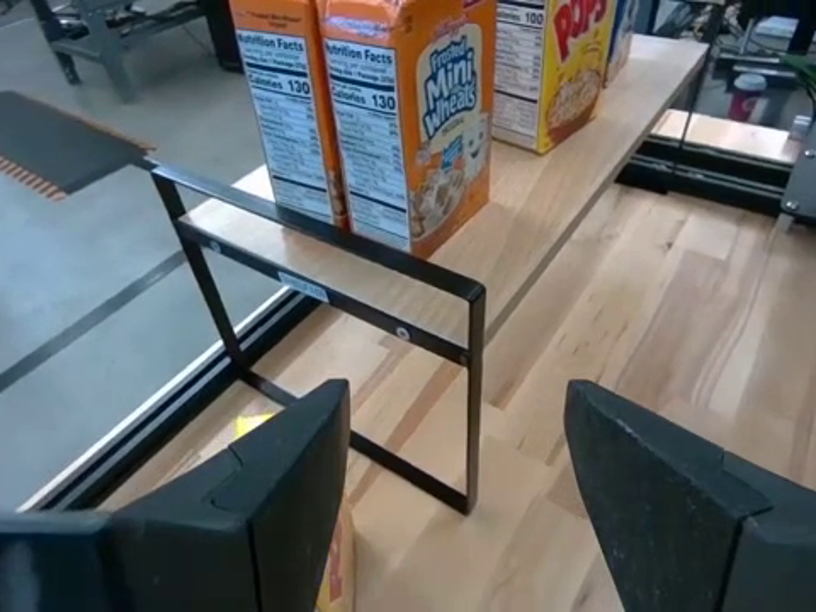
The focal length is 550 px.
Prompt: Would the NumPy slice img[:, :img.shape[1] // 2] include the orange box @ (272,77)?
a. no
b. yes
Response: b

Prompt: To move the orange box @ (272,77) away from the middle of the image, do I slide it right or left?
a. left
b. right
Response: a

